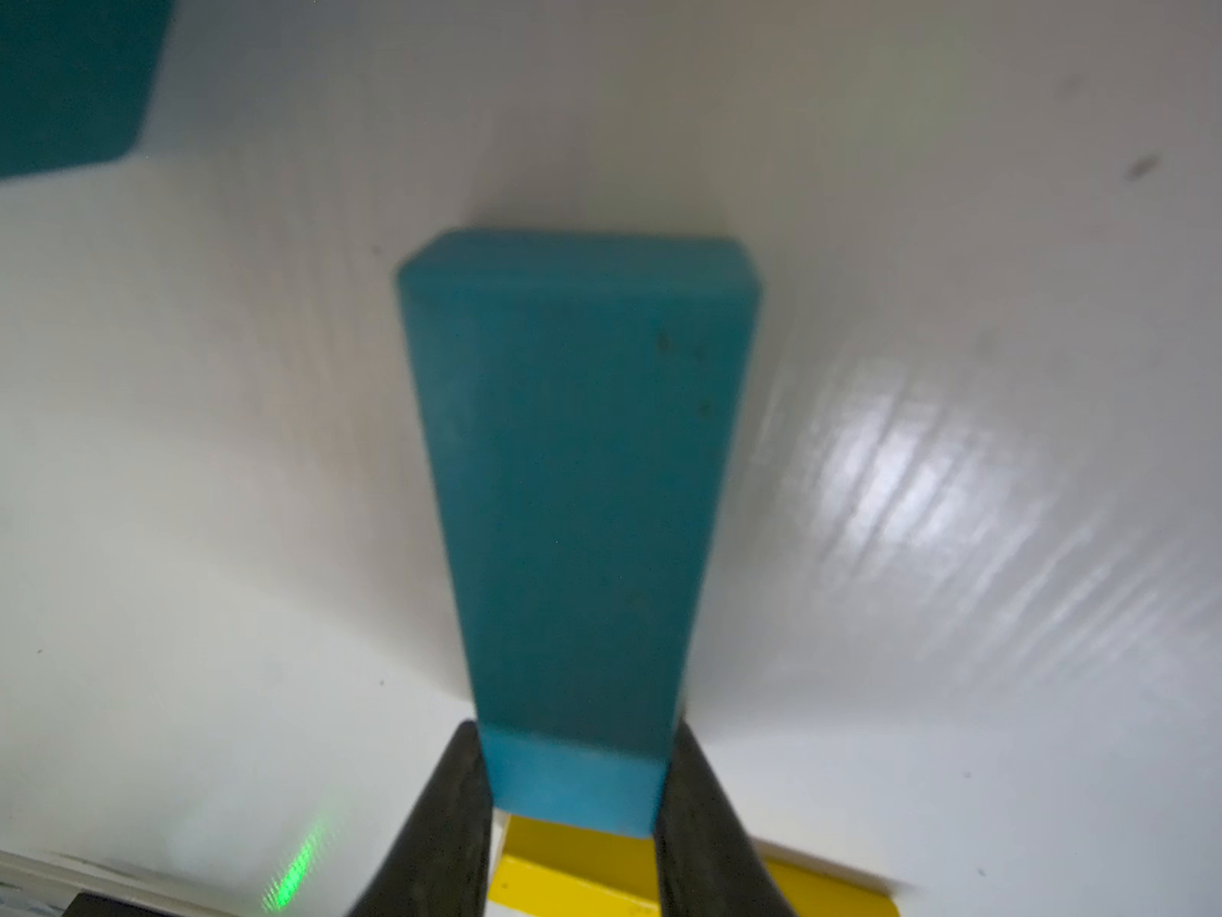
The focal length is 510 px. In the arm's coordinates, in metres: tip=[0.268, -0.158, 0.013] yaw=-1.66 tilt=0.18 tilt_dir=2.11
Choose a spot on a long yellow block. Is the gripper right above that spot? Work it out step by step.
Long yellow block: pixel (568, 872)
Going straight down, the gripper lands at: (574, 748)
Gap right in the picture ≈ -0.001 m
Gap up in the picture ≈ -0.027 m
Picture right, in the arm's axes = (cos(yaw), sin(yaw)) = (cos(-1.66), sin(-1.66)) = (-0.089, -0.996)
Picture up, in the arm's axes = (-sin(yaw), cos(yaw)) = (0.996, -0.089)
Move = gap right * picture right + gap up * picture up = -0.001 * (-0.089, -0.996) + (-0.027) * (0.996, -0.089) = (-0.027, 0.003) m
Target = tip + move = (0.268, -0.158) + (-0.027, 0.003) = (0.241, -0.155) m
Distance to move = sqrt((-0.027)^2 + 0.003^2) = 0.027 m
Lined up (within 0.02 m)? 0.027 >= 0.02, so no
